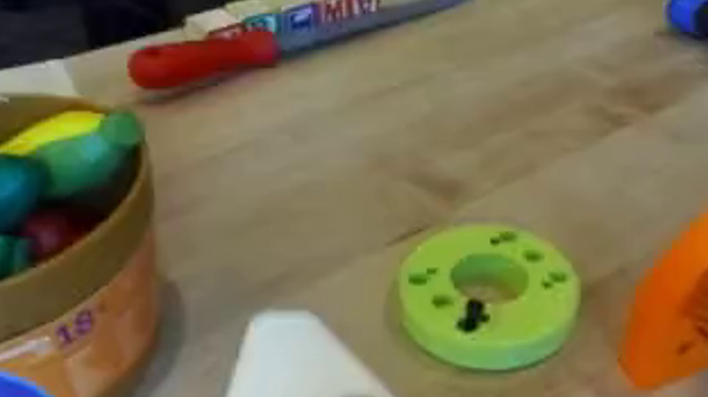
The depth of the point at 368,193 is 48.8 cm.
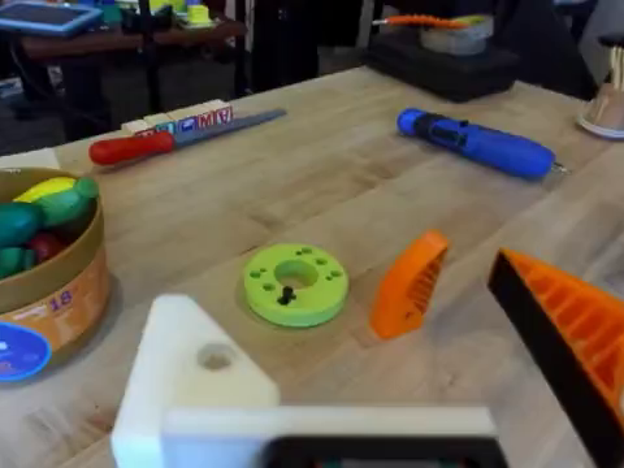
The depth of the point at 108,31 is 138.9 cm.
